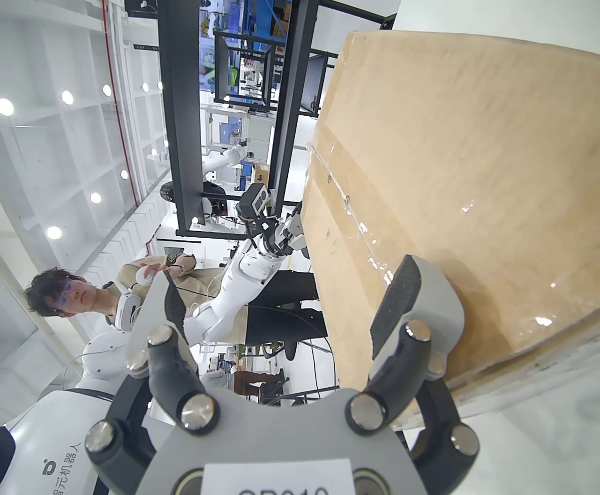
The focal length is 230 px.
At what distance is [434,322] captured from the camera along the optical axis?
7.4cm

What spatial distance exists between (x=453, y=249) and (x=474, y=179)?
0.094ft

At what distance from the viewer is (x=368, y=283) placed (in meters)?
0.15

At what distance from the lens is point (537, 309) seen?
0.198 ft

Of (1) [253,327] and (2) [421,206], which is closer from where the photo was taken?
(2) [421,206]

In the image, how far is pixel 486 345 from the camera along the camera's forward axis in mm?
74

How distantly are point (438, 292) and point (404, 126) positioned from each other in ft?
0.32

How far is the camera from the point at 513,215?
0.07 metres

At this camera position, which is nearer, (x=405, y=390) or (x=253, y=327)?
(x=405, y=390)

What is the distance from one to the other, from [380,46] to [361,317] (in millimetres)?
193

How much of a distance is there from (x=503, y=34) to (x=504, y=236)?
298mm

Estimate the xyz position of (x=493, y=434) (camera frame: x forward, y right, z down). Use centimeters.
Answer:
(20.0, 19.8, 18.5)

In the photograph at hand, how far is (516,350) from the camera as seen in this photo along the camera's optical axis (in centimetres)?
6.4

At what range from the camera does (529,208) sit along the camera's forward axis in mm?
65

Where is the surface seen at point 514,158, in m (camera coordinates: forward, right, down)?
(0.070, 0.075, -0.029)

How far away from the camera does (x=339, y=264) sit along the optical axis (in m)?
0.20

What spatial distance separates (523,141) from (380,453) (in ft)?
0.33

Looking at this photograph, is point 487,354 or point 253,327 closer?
point 487,354

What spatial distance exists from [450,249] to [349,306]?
0.10m

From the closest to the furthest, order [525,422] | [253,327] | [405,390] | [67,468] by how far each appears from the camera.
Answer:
[405,390], [525,422], [67,468], [253,327]

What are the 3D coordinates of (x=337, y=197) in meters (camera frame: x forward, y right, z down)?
(0.200, 0.039, -0.041)

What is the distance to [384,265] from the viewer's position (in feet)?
0.44

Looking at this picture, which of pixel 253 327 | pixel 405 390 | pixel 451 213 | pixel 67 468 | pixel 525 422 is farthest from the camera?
pixel 253 327
